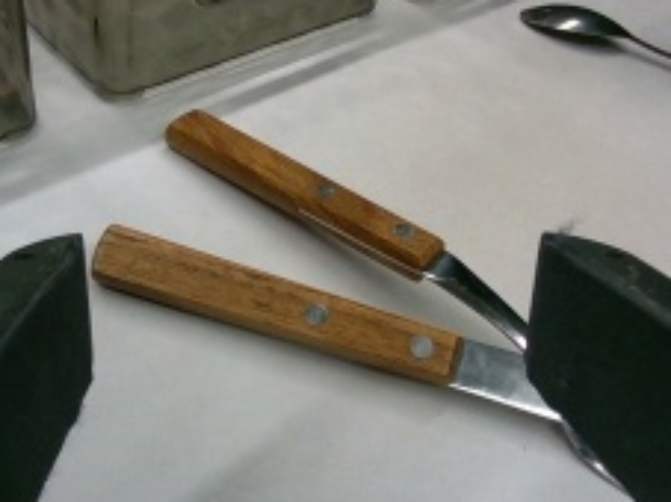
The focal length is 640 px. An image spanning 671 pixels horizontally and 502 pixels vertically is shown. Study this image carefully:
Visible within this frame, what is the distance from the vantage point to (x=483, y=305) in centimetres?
17.7

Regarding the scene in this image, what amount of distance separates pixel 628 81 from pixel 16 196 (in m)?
0.27

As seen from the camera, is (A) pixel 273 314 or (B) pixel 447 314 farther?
(B) pixel 447 314

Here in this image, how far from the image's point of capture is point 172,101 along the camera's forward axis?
232 mm

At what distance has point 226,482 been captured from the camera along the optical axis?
5.65 inches

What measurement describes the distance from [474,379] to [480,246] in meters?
0.06

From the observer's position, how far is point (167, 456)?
0.14 metres

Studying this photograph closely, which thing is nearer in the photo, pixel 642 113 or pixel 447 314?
pixel 447 314

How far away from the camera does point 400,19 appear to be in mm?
312

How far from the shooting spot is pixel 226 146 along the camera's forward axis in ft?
0.66

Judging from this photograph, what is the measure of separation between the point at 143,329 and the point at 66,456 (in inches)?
1.48

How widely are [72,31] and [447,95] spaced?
5.95 inches

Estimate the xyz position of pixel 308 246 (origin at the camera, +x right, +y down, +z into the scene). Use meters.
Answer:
(-0.009, -0.001, 0.198)

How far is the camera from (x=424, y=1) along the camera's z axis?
329 mm

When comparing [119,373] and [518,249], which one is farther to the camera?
[518,249]

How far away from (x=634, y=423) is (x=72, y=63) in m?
0.22

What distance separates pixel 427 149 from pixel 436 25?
10.0 centimetres

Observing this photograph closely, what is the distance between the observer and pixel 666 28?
1.194 feet

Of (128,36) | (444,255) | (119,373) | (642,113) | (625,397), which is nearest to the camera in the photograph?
(625,397)

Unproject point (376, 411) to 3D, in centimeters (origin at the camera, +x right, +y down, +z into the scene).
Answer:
(1.0, 4.0, 16.5)

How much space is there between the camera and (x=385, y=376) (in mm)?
172

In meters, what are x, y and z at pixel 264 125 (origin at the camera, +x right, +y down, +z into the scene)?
(-0.027, -0.046, 0.234)

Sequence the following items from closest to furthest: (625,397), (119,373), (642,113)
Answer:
(625,397) < (119,373) < (642,113)
